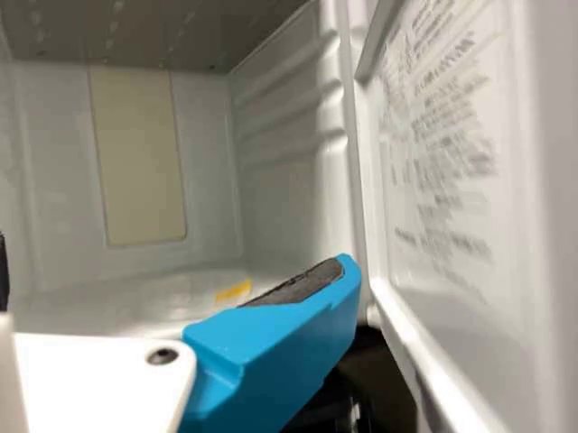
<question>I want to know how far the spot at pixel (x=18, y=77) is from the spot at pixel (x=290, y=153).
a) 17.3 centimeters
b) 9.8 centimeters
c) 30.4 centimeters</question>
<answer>c</answer>
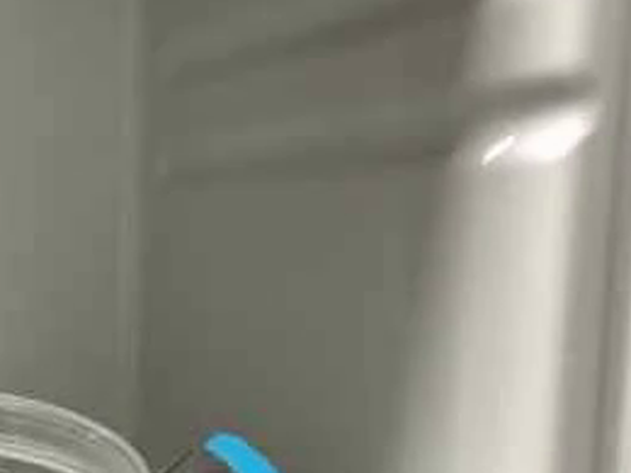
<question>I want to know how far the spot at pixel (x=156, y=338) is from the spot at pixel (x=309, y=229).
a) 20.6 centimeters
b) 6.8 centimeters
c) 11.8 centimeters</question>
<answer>c</answer>
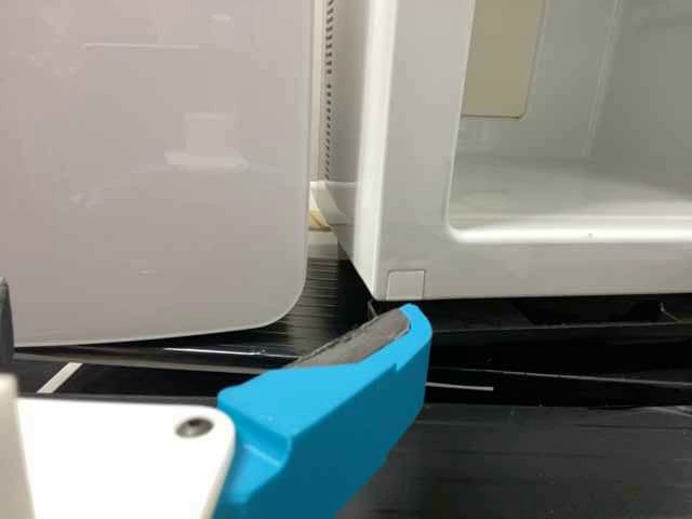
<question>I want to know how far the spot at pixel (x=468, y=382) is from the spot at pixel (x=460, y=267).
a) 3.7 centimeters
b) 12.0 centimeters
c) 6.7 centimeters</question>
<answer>c</answer>
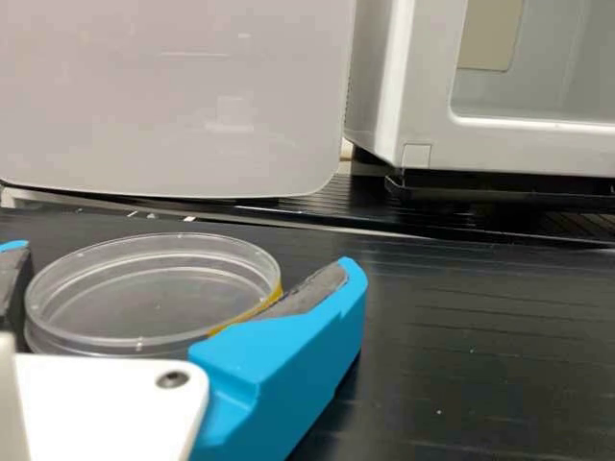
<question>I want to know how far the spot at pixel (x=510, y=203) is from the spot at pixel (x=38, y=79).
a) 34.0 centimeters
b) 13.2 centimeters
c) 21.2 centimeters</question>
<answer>a</answer>
